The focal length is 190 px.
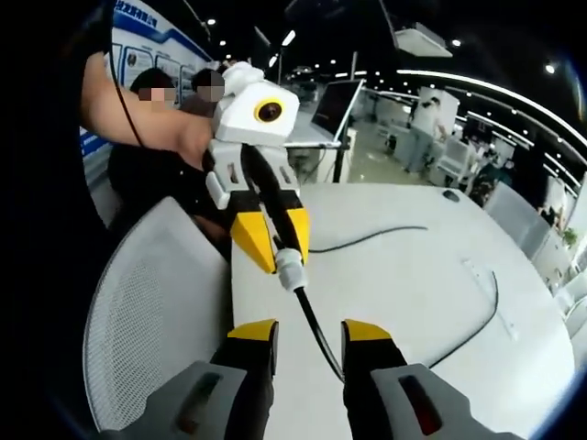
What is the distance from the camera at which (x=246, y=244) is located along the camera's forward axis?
131 millimetres

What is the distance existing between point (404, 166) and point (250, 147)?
3.82 meters

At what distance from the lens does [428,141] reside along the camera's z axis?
247.4 centimetres

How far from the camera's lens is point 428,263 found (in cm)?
40.0

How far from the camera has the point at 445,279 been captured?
0.36 metres

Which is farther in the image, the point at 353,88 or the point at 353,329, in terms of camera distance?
the point at 353,88

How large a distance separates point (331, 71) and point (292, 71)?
89.2cm

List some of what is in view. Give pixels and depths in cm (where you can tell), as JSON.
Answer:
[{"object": "gland", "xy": [286, 269], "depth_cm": 12.2}, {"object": "cable", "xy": [316, 334]}]

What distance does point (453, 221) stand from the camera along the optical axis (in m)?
0.58

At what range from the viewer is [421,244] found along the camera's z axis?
1.498 feet

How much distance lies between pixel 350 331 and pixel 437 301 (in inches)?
14.17

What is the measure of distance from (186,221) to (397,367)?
1.144 ft

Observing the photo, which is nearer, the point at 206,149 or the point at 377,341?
the point at 377,341

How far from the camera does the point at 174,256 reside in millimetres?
261

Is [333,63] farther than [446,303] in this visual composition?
Yes

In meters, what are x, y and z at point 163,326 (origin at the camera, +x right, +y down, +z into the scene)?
(-0.184, 0.132, 0.184)

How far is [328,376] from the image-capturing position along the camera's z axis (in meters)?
0.21

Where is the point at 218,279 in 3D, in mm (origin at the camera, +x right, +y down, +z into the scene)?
(-161, 100, 341)
